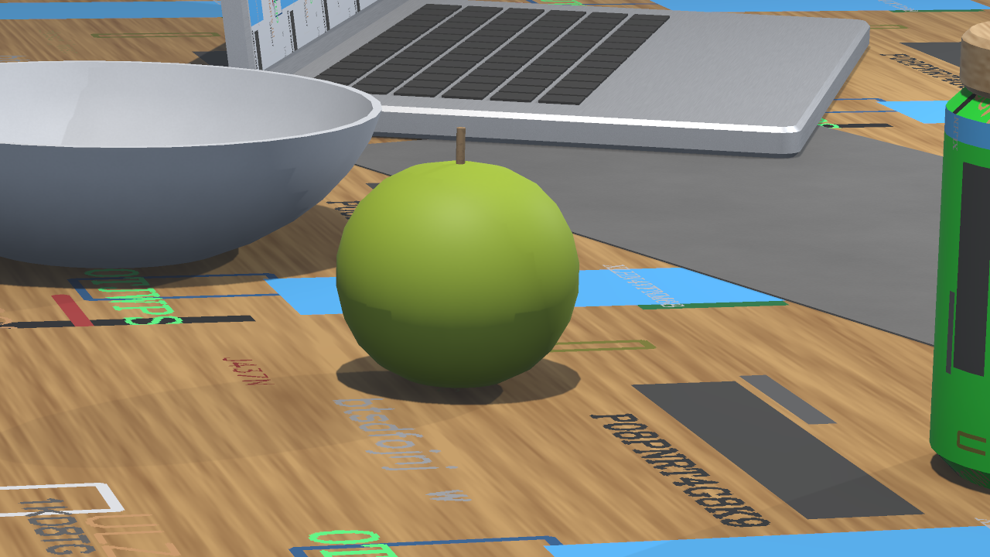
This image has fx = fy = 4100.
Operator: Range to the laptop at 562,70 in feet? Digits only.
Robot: 5.5
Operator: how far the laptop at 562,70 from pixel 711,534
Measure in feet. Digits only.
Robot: 2.2
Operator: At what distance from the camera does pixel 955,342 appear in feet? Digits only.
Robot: 3.5
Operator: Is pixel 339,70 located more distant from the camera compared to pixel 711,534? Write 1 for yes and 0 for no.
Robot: 1
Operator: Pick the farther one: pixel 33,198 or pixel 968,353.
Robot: pixel 33,198
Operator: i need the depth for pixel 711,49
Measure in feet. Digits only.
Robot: 5.7
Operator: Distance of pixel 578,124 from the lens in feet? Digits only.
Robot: 5.1
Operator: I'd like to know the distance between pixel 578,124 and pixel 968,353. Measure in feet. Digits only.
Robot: 1.7
